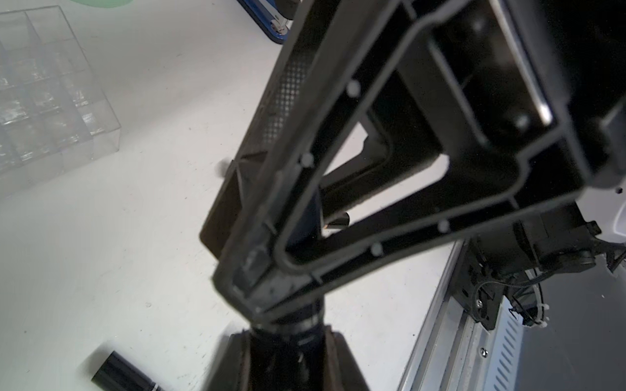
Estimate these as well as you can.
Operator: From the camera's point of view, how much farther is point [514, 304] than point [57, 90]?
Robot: 7.8 inches.
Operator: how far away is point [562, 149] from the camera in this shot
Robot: 2.7 inches.
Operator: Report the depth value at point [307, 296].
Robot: 3.0 inches.
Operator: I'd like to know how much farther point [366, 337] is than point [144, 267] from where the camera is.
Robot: 3.3 inches.
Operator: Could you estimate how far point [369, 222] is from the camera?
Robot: 3.1 inches.
